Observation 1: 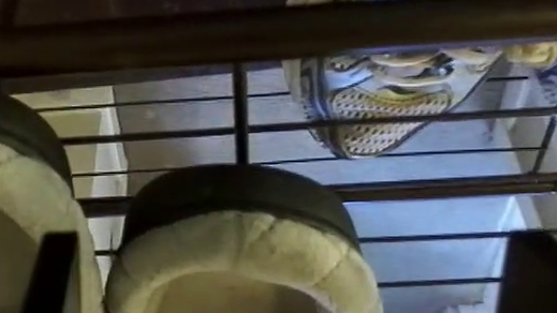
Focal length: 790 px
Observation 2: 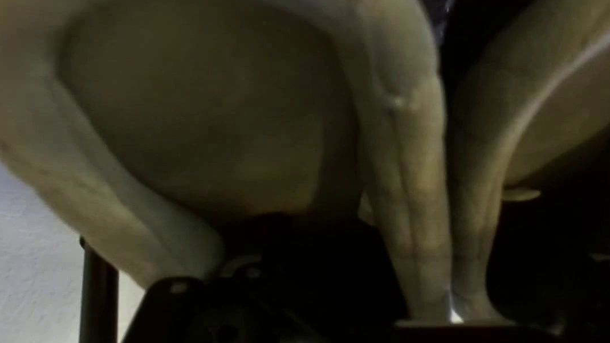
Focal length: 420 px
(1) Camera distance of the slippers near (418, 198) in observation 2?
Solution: 10.8 cm
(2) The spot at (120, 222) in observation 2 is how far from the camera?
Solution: 11.7 cm
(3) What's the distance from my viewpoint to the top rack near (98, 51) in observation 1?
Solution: 19.8 cm
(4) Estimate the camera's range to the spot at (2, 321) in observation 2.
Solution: 45.3 cm
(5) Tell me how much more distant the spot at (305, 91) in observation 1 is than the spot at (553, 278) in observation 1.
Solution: 25.8 cm
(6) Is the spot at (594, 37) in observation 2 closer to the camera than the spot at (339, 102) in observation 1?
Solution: yes
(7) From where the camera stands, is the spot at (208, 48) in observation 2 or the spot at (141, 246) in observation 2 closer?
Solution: the spot at (208, 48) in observation 2
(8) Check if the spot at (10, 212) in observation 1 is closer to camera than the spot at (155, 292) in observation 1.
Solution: yes
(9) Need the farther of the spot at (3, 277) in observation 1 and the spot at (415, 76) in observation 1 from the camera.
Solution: the spot at (415, 76) in observation 1
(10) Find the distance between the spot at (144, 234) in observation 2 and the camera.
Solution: 12.0 cm
